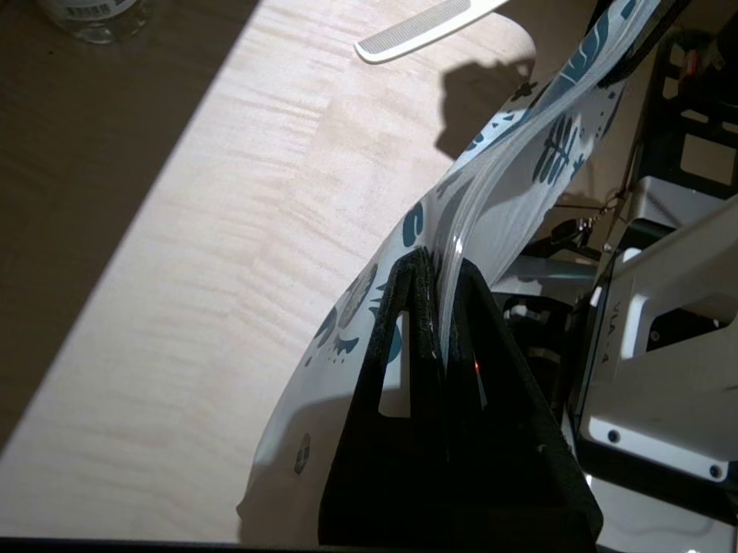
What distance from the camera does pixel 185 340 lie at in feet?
0.968

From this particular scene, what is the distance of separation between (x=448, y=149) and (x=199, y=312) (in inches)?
7.77

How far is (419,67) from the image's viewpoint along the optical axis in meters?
0.365

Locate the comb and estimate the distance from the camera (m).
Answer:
(420, 23), 0.374 m

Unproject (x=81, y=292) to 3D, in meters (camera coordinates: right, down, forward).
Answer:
(-0.168, 0.009, 0.299)

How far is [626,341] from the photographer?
43.3 cm

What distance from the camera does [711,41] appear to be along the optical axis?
540 millimetres

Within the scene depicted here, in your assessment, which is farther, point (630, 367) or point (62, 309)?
point (630, 367)

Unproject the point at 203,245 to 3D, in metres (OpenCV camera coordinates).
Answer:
(-0.102, -0.019, 0.313)

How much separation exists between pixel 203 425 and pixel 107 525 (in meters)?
0.068

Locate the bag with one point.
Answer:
(513, 154)

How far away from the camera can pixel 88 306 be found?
297mm

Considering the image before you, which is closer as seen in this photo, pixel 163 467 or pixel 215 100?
pixel 163 467

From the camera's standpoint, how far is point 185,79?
1.135 feet

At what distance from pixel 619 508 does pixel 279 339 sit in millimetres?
339

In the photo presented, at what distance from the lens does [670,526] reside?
0.414 meters

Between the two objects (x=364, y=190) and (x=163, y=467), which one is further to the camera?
(x=364, y=190)

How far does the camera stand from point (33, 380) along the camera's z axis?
282mm
